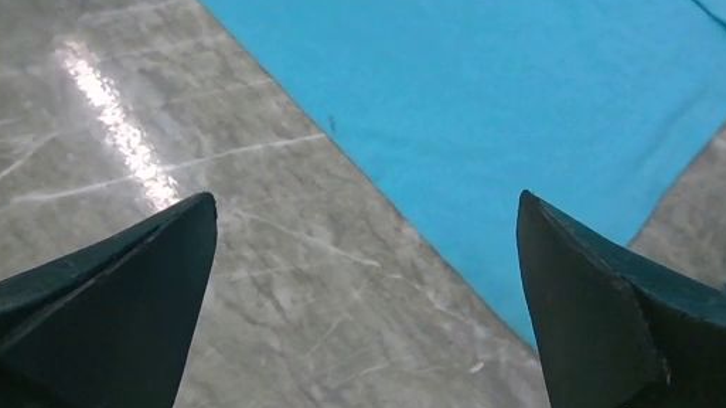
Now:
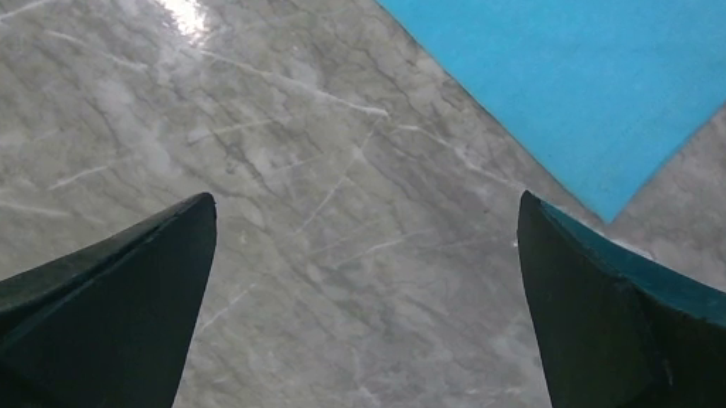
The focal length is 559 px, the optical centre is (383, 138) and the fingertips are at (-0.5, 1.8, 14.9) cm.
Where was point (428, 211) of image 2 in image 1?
[406, 342]
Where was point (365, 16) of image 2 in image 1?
[367, 196]
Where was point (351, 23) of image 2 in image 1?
[357, 200]
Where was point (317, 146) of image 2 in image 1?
[327, 288]
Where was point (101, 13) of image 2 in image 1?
[181, 184]
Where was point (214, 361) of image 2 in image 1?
out of view
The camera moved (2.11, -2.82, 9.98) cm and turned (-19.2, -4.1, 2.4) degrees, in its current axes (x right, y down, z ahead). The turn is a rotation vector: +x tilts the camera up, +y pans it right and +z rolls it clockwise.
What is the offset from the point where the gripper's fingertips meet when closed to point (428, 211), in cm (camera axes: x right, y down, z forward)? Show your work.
In image 1: (406, 342)
Lens distortion: small
Corrected for the turn = (406, 342) rotated by (19.2, 4.1, -2.4) degrees = (448, 145)
Parallax in y = 145 - 211 = -66 px
Pixels from centre = 145 - 138 = 7 px
Depth = (focal length * move down - pixels from centre * move ahead) / parallax = (559 * (-2.82) - 7 * 9.98) / (-66) = (-1576.38 - 69.86) / (-66) = -1646.24 / (-66) = 24.9 cm
Right of the camera = (x - centre x) * depth / focal length = (428 - 383) * 24.9 / 559 = 2.0 cm
Down from the camera = (y - centre y) * depth / focal length = (211 - 138) * 24.9 / 559 = 3.3 cm
From the fingertips = (right, down, depth) - fingertips = (2.0, 3.3, 24.9) - (-0.5, 1.8, 14.9) = (2.5, 1.5, 10.0) cm
Would the fingertips close on that exact spot? no
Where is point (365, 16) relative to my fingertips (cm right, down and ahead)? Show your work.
In image 1: (367, 196)
Lens distortion: small
Corrected for the turn = (367, 196) rotated by (19.2, 4.1, -2.4) degrees = (406, 6)
Parallax in x = 406 - 365 = 41 px
Pixels from centre = 406 - 383 = 23 px
Depth = (focal length * move right - pixels from centre * move ahead) / parallax = (559 * 2.11 - 23 * 9.98) / 41 = (1179.49 - 229.54) / 41 = 949.95 / 41 = 23.2 cm
Right of the camera = (x - centre x) * depth / focal length = (365 - 383) * 23.2 / 559 = -0.7 cm
Down from the camera = (y - centre y) * depth / focal length = (16 - 138) * 23.2 / 559 = -5.1 cm
From the fingertips = (right, down, depth) - fingertips = (-0.7, -5.1, 23.2) - (-0.5, 1.8, 14.9) = (-0.2, -6.9, 8.3) cm
Would the fingertips close on that exact spot? no
